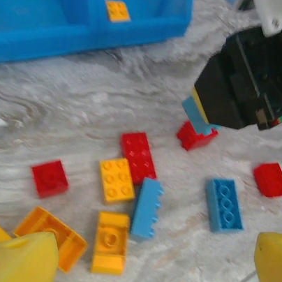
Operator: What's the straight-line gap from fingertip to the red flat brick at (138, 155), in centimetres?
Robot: 23.9 centimetres
